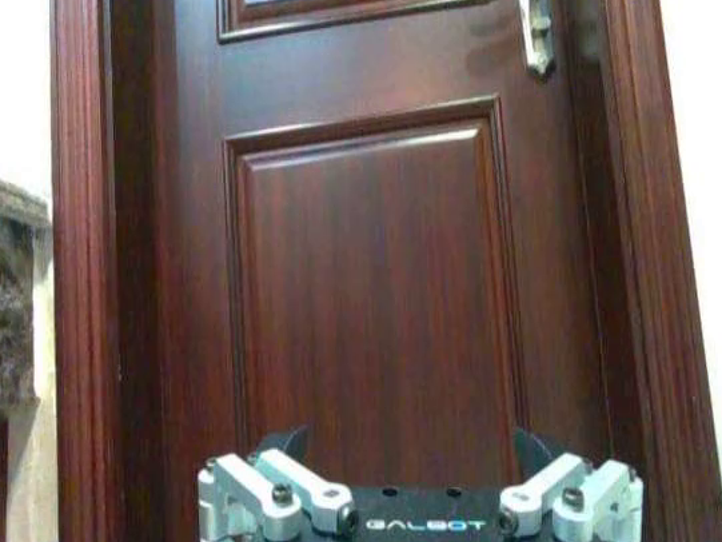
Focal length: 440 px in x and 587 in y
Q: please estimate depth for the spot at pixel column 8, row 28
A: About 28.6in
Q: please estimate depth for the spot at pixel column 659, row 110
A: About 22.1in
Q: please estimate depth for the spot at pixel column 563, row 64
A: About 27.6in
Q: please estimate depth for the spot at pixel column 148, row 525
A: About 25.7in
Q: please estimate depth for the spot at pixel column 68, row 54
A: About 26.5in
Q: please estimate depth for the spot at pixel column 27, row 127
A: About 26.9in
